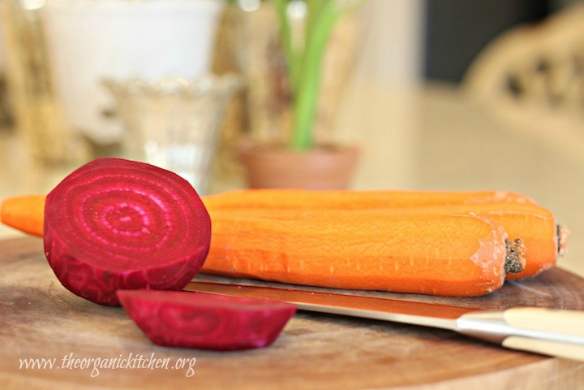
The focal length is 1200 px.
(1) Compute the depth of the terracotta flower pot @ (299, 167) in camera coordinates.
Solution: 81.1 cm
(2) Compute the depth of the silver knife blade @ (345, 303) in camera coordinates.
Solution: 47.9 cm
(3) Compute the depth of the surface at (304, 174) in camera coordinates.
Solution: 81.3 cm
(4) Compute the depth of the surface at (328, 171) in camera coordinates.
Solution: 81.6 cm
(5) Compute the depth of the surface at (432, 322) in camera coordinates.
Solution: 46.0 cm
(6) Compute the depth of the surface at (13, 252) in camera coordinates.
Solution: 57.0 cm
